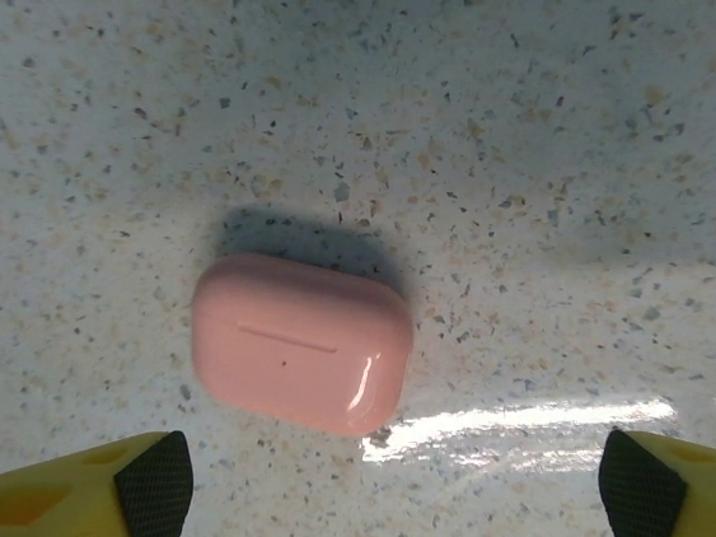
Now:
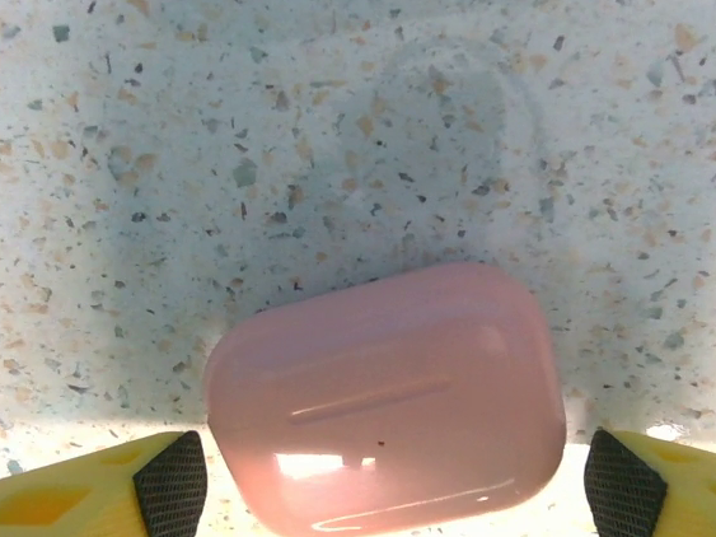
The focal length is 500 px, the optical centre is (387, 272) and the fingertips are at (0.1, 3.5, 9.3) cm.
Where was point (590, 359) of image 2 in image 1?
[587, 326]
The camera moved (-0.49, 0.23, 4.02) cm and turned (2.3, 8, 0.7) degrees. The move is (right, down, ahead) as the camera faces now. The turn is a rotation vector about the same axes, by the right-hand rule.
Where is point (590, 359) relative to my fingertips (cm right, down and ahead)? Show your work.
In image 1: (587, 326)
Lens distortion: small
Without the rotation = (587, 326) rotated by (-2.3, -8, -0.7) degrees = (511, 342)
Parallax in x = 511 - 590 = -79 px
Pixels from centre = 511 - 387 = 124 px
Depth = (focal length * move right - pixels from centre * move ahead) / parallax = (500 * (-0.49) - 124 * 4.02) / (-79) = (-245 - 498.48) / (-79) = -743.48 / (-79) = 9.4 cm
Right of the camera = (x - centre x) * depth / focal length = (590 - 387) * 9.4 / 500 = 3.8 cm
Down from the camera = (y - centre y) * depth / focal length = (359 - 272) * 9.4 / 500 = 1.6 cm
From the fingertips = (right, down, depth) - fingertips = (3.8, 1.6, 9.4) - (0.1, 3.5, 9.3) = (3.7, -1.9, 0.1) cm
Would closing now pinch that exact spot? maybe
